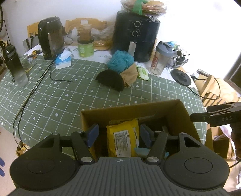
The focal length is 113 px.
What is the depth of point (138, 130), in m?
0.270
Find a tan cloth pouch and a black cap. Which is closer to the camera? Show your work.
Tan cloth pouch: at (130, 76), depth ≈ 51.2 cm
Black cap: at (110, 80), depth ≈ 45.0 cm
Compare the depths: 45.0 < 51.2
Answer: black cap
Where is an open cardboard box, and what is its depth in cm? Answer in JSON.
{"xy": [173, 111], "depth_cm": 29.5}
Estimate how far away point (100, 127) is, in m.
0.282
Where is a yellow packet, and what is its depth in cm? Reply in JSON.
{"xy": [122, 139], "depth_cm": 23.7}
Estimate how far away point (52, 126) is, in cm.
33.4
